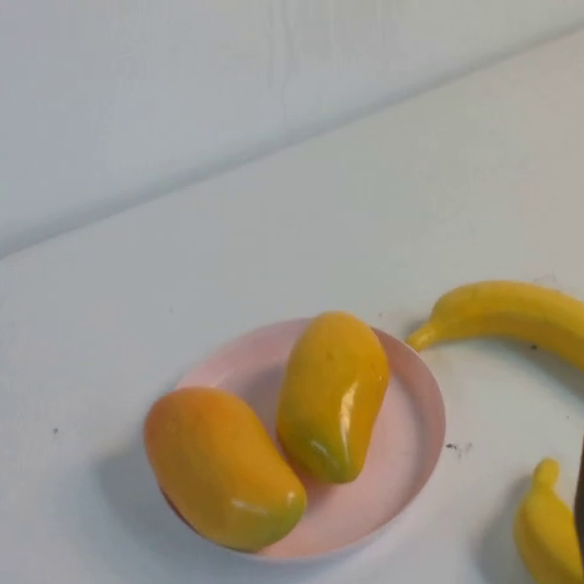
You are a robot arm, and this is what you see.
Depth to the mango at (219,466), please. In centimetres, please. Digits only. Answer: 40.8
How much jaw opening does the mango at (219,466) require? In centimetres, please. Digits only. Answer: 6.5
